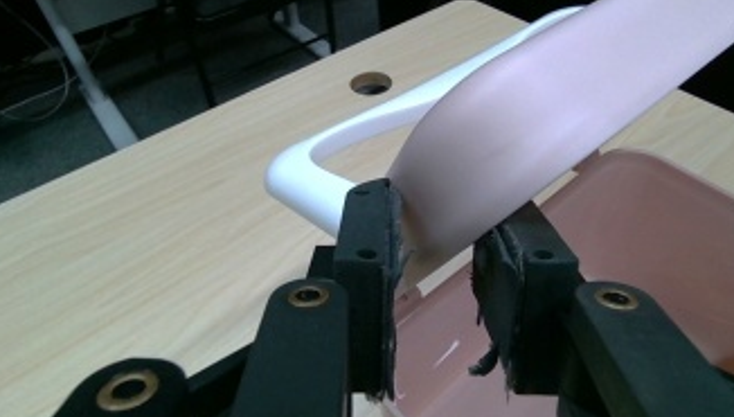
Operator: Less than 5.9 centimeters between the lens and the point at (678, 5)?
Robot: No.
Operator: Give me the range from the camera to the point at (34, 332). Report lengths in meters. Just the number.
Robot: 0.378
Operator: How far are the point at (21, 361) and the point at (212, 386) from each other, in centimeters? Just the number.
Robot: 38.1
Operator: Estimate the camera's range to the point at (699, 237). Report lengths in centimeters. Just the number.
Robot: 28.0
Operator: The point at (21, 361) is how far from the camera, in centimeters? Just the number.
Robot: 36.2
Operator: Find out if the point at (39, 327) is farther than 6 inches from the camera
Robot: Yes.
